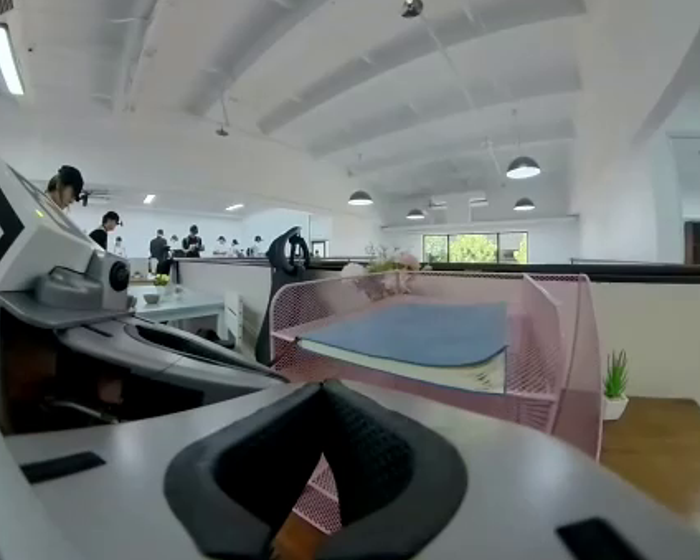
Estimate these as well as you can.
<question>Which sits closer to the camera, the point at (468, 118) or the point at (372, 268), in this frame?</question>
<answer>the point at (372, 268)</answer>
<question>What's the depth to the point at (294, 129), in m?</question>
<answer>4.33 m</answer>
<question>What's the z-distance of the point at (355, 75) from the camera, in m?</question>
<answer>2.96 m</answer>
<question>In the actual world, the point at (294, 129) is how far from the point at (372, 268), in m?</question>
<answer>4.86 m</answer>
<question>Guess how far the point at (335, 86) is from the lens. Use m.</question>
<answer>3.18 m</answer>
<question>How far is the point at (294, 83) from me, looking through this camera, in m?</question>
<answer>3.07 m</answer>
<question>distance camera the point at (172, 116)
Use m.</question>
<answer>3.26 m</answer>
